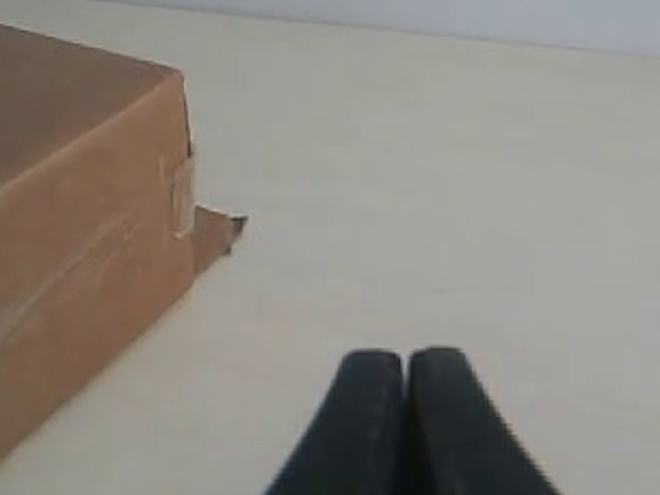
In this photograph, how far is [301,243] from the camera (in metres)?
0.50

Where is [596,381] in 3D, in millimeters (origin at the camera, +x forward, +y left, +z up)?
(425, -105, -53)

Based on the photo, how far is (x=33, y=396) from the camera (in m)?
0.39

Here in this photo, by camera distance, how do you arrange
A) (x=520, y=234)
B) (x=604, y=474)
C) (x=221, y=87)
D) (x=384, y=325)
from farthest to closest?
1. (x=221, y=87)
2. (x=520, y=234)
3. (x=384, y=325)
4. (x=604, y=474)

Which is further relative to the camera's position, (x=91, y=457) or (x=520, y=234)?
(x=520, y=234)

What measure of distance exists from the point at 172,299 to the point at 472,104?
240 mm

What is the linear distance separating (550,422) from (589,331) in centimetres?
5.9

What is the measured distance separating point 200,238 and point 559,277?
161 millimetres

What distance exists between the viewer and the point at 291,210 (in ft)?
1.72

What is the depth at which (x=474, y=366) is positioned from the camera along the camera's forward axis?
432mm

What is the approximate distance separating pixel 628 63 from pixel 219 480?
1.347 feet

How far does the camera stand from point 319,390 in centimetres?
42.2

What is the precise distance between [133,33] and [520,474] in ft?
2.10

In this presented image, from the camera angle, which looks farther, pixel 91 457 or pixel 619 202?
pixel 619 202

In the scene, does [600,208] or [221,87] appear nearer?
[600,208]

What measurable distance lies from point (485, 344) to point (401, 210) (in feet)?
0.34

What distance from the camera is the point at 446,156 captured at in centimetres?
56.7

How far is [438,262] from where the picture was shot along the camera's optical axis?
489mm

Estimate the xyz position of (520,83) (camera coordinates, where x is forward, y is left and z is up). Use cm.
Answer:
(64.0, -11.6, 10.0)

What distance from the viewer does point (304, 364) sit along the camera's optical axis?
1.421 feet

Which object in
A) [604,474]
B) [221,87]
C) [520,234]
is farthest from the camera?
[221,87]

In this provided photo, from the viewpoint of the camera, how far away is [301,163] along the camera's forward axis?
560 mm

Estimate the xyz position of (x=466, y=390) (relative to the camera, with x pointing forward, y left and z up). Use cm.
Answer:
(10.4, -1.3, -1.4)
